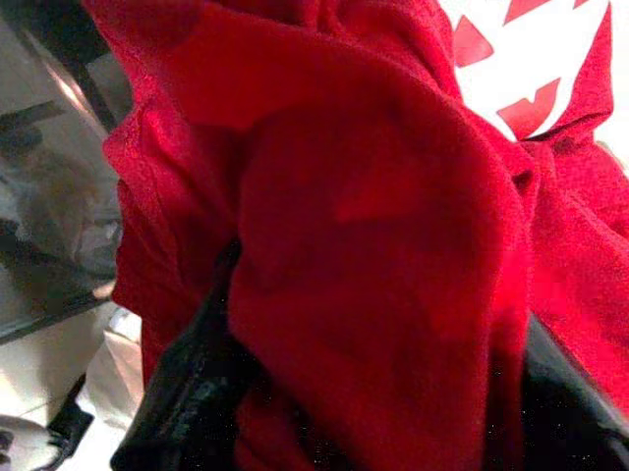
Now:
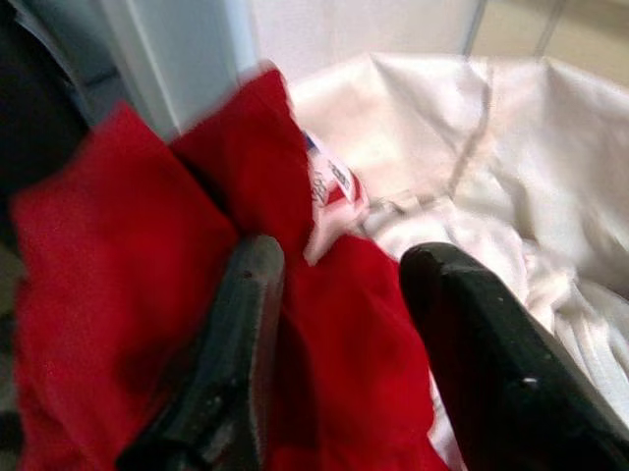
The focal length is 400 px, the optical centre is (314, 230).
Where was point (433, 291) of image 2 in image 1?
on the gripper
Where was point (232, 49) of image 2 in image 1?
out of view
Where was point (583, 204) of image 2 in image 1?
out of view
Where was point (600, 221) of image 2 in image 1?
out of view
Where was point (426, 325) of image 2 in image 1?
on the gripper
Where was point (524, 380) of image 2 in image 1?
on the gripper
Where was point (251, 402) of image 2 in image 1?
on the gripper
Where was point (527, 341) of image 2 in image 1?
on the gripper
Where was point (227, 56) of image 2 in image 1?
out of view
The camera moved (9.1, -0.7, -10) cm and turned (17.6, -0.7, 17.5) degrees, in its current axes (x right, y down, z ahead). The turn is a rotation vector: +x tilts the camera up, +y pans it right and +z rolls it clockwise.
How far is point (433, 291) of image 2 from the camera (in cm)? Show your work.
Same point in image 1: it moves with the camera, so can't triangulate
Depth by eye ≈ 8.1 cm
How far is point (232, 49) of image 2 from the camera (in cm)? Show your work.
Same point in image 1: out of view, so can't triangulate
Depth by eye ≈ 20.2 cm
